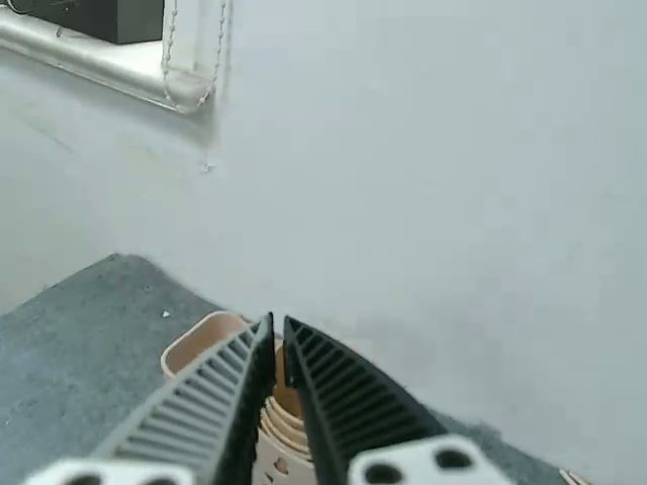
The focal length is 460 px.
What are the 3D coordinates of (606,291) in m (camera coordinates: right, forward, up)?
(0.255, 0.410, -0.043)

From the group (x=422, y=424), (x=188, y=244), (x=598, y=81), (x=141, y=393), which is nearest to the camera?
(x=422, y=424)

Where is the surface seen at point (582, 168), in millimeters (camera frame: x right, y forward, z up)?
(213, 374, 61)

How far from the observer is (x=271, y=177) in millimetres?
491

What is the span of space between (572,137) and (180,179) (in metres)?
0.407

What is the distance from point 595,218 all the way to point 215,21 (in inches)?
15.13

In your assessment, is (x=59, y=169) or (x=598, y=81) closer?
(x=598, y=81)

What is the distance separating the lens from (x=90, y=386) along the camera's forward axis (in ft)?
1.500

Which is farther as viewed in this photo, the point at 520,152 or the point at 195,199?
the point at 195,199

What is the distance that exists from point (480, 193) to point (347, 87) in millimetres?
155

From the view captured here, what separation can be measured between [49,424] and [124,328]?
12.8 cm

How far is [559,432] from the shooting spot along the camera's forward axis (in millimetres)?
496

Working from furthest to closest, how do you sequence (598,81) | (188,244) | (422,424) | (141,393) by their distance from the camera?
(188,244) → (141,393) → (598,81) → (422,424)

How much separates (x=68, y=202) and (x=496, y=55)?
56.8 centimetres

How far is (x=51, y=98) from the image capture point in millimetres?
562

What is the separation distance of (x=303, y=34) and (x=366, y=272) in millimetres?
245

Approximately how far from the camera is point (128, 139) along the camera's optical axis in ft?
1.784

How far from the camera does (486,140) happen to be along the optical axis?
15.43 inches

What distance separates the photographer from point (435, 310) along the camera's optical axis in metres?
0.487

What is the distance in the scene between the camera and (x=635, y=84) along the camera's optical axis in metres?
0.336

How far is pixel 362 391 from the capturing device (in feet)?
0.304

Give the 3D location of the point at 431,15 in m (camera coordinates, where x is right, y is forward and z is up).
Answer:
(0.088, 0.367, 0.182)
